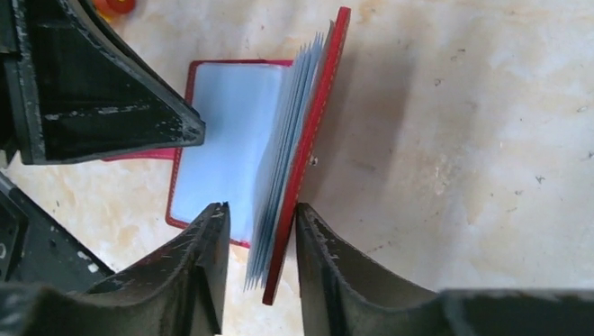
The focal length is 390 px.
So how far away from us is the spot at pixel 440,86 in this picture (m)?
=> 0.172
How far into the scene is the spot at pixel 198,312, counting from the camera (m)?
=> 0.080
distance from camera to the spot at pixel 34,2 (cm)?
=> 14.0
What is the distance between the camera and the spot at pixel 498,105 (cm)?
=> 16.2
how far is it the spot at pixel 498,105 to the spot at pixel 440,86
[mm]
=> 24
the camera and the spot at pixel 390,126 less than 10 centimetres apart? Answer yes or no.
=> no
